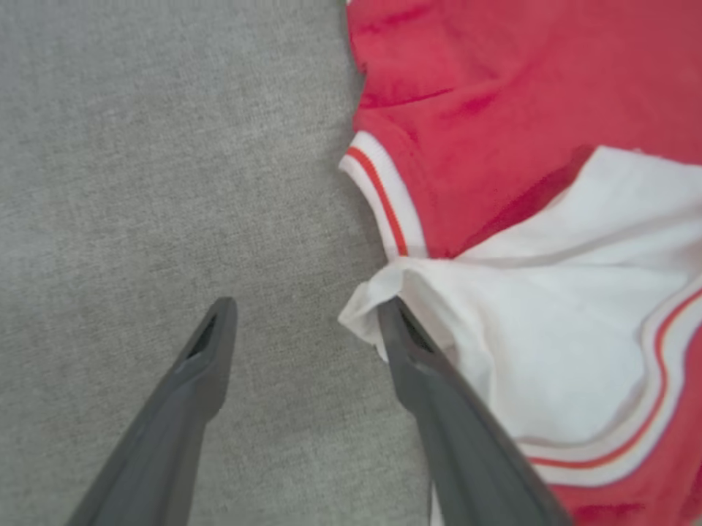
Q1. How much is the distance from the surface at column 490, row 123 to the surface at column 340, row 39?
A1. 76 mm

Q2. The surface at column 130, row 361 and the surface at column 340, row 39: how much farther off is the second one?
A2. 23 mm

Q3. please estimate depth for the surface at column 522, row 85
A3. 164 mm

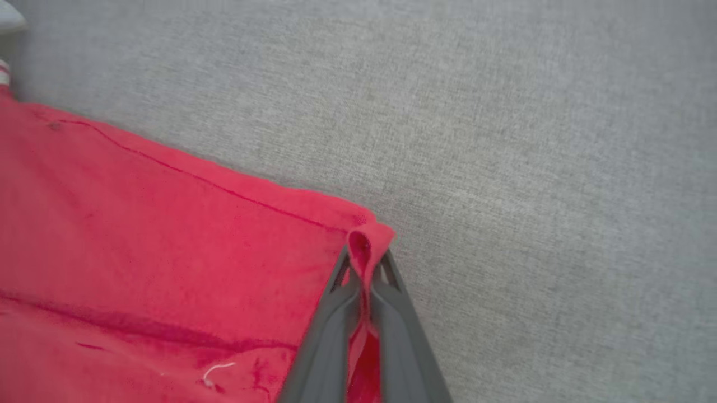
Q4. How much is the distance from the surface at column 397, row 219 to the surface at column 53, row 271?
A4. 172 mm

Q5. please estimate depth for the surface at column 283, row 234
A5. 128 mm

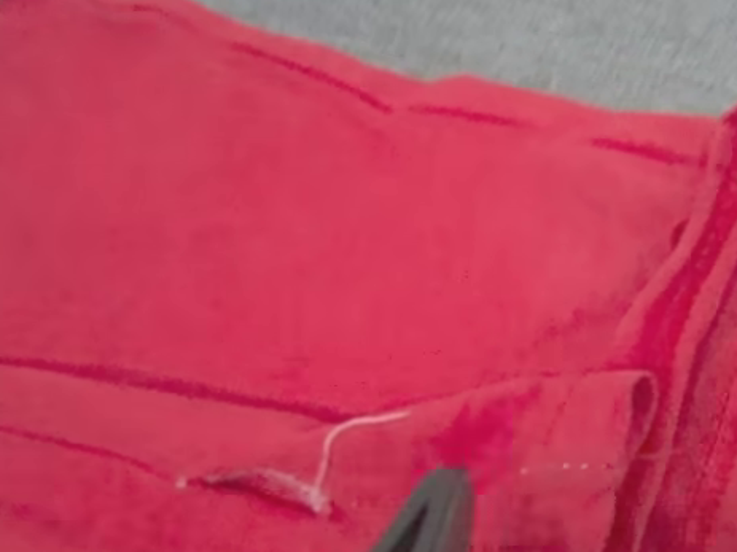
Q6. How much is the distance from the surface at column 159, row 347 to the surface at column 484, row 415?
A6. 64 mm

Q7. please estimate depth for the surface at column 626, row 199
A7. 148 mm

